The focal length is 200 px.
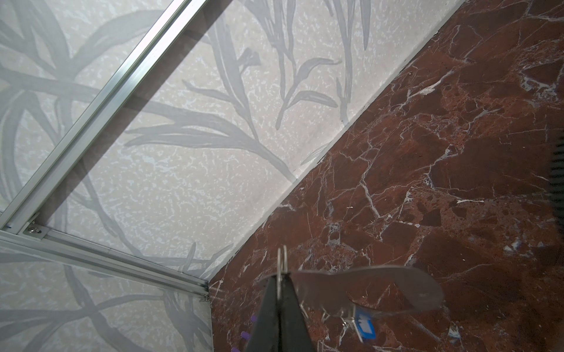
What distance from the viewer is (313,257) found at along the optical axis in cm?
37.7

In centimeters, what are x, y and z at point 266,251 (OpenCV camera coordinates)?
(-3.3, 16.7, 46.2)

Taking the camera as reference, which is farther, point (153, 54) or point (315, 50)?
point (315, 50)

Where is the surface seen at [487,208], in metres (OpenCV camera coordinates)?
(0.267, 0.040, 0.255)

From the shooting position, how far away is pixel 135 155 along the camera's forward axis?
1.272 ft

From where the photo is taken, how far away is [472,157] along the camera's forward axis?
0.295 metres

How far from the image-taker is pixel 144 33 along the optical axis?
1.061 ft

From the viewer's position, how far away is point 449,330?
22.2cm

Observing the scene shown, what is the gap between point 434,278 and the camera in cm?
25.2

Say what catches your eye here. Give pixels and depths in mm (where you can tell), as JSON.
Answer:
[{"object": "keyring", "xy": [381, 283]}, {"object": "blue-tagged key", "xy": [365, 326], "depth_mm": 271}]

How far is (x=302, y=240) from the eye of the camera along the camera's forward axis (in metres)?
0.414

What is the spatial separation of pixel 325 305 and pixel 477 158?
1.017 feet

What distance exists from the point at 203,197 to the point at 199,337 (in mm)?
317

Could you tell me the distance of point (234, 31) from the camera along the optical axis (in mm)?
369

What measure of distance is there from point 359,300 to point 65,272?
1.758 feet

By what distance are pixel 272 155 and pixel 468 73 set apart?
41.7cm

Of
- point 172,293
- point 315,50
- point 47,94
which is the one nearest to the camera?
point 47,94

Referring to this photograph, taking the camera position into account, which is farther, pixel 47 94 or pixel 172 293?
pixel 172 293
